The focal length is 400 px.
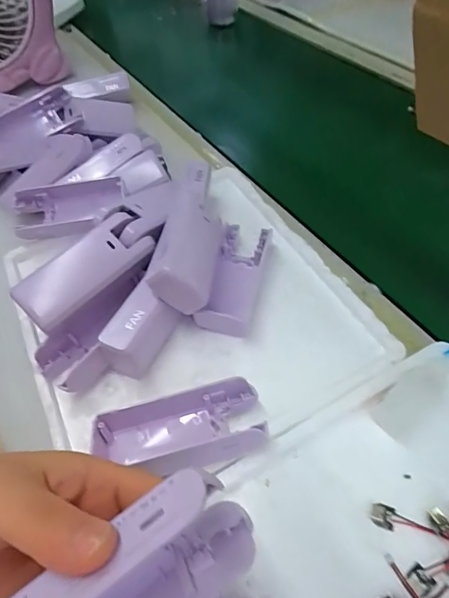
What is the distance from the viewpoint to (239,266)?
14.28 inches

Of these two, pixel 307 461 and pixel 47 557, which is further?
pixel 307 461

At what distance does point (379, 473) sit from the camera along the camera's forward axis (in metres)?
0.253

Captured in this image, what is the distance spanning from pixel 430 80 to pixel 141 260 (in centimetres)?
22.5

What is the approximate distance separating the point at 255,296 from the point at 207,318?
0.191 ft

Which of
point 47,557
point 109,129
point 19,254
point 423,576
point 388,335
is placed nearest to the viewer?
point 47,557

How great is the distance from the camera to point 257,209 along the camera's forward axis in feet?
1.292

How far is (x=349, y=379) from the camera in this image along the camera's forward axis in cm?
28.6

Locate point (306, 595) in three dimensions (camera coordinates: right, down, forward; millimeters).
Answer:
(46, 165, 222)

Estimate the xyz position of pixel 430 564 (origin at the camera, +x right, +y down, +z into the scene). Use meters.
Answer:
(0.114, 0.147, 0.221)

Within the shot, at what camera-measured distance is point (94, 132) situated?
0.486 m

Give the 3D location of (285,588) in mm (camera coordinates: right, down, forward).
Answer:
(34, 164, 225)

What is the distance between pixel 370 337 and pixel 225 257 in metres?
0.142

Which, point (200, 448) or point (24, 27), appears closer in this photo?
point (200, 448)

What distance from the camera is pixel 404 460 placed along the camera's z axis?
0.257 m

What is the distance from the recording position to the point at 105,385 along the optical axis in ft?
0.992

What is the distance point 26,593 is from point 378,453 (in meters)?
0.207

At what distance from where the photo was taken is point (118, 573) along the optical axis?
13.3 cm

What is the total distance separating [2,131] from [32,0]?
1.008 ft

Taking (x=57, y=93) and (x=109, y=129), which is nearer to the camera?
(x=57, y=93)

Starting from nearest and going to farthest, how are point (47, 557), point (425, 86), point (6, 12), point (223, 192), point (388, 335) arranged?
point (47, 557) → point (425, 86) → point (388, 335) → point (223, 192) → point (6, 12)

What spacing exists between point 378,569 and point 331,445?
2.71 inches

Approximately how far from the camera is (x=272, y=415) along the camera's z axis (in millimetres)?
276
